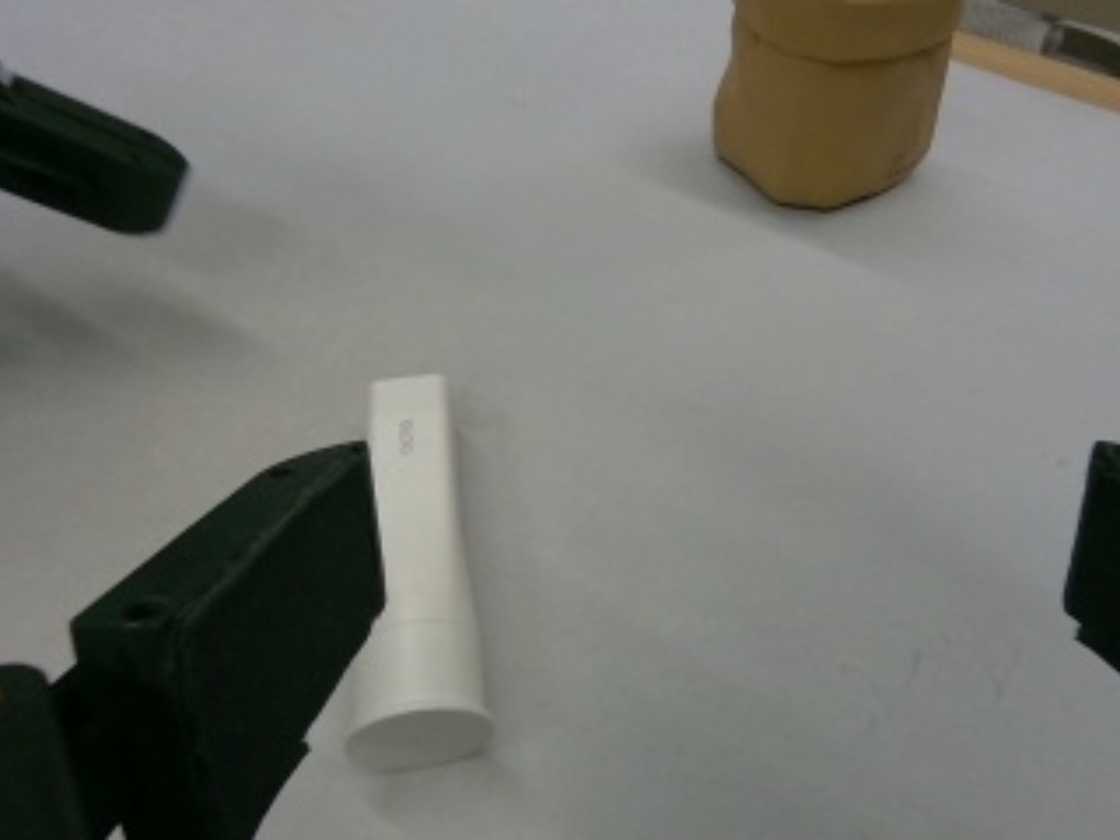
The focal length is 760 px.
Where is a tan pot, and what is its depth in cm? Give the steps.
Pixel: (831, 82)
Edge pixels: (715, 105), (936, 105)
Size in pixels = 936 - 715 = 221 px
Real size ≈ 7.7 cm
Depth = focal length × real size / size in pixels = 760 × 7.7 / 221 = 26.5 cm
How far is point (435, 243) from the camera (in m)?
0.26
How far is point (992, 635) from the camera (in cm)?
17.3
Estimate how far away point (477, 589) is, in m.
0.17
